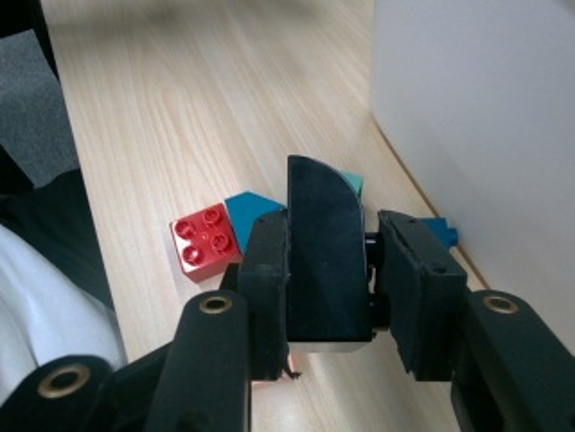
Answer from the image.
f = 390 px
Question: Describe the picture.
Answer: A black gripper holds a dark piece with a curved edge above a light wood-look surface where red, blue and teal toy bricks lie.

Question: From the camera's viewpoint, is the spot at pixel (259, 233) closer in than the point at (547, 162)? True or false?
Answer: true

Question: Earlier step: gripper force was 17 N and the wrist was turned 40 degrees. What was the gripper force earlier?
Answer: The gripper force was 17 N.

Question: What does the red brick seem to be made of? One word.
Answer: Plastic

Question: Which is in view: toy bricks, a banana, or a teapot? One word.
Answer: Bricks

